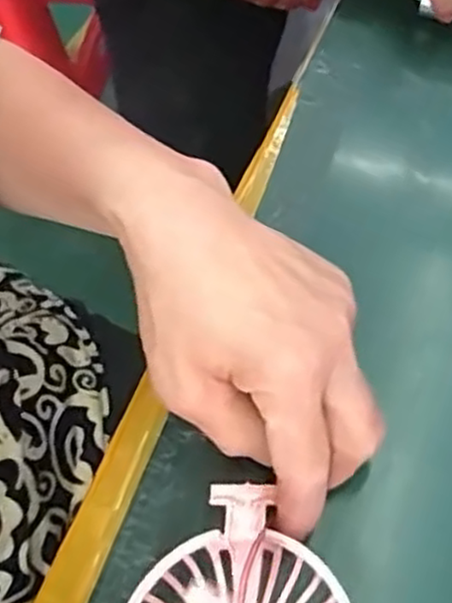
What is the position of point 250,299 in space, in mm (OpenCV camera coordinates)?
(10, -3, 265)

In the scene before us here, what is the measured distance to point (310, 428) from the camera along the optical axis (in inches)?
10.43

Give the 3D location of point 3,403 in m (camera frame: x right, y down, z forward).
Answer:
(-0.114, 0.047, 0.404)

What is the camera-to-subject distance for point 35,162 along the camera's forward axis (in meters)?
0.323

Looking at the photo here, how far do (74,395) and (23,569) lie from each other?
0.092 meters

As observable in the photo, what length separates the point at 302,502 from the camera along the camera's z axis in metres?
0.282

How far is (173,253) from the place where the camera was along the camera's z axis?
273mm

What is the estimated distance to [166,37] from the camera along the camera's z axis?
0.997 metres

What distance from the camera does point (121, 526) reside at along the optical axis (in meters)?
0.331

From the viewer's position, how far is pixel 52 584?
0.325m

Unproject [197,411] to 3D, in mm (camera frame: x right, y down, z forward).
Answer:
(-9, 39, 286)

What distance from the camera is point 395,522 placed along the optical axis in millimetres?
330

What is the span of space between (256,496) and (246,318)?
8.4 centimetres

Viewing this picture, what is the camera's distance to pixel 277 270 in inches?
10.92
